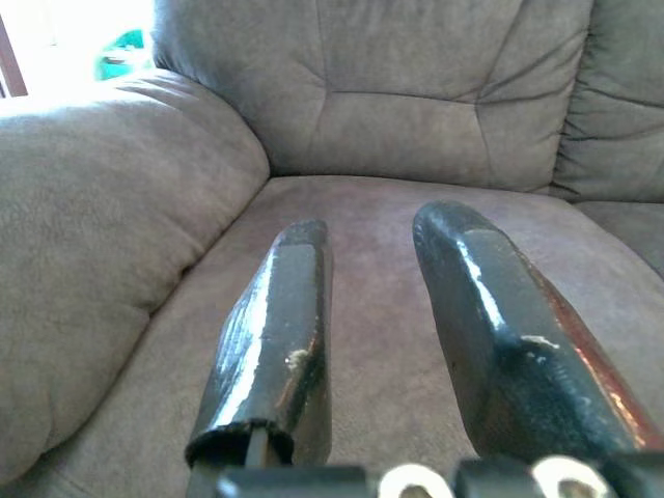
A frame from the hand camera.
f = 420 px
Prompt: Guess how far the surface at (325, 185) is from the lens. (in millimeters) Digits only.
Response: 585

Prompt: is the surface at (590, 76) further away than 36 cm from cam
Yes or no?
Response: Yes.

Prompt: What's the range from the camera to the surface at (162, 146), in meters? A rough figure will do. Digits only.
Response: 0.44

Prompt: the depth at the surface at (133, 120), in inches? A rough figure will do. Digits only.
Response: 17

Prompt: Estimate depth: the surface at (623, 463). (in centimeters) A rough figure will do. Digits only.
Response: 5

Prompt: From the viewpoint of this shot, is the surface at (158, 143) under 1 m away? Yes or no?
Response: Yes.

